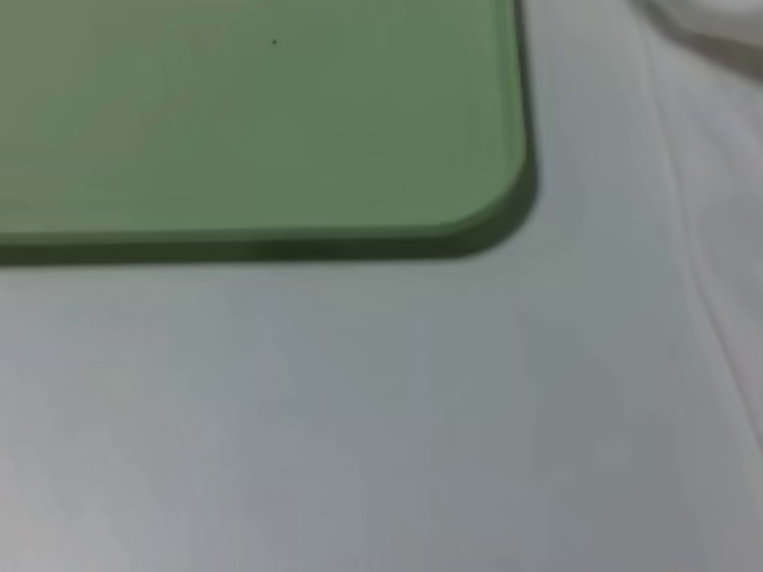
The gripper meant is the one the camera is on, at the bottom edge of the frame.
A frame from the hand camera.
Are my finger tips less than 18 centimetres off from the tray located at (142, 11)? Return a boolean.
False

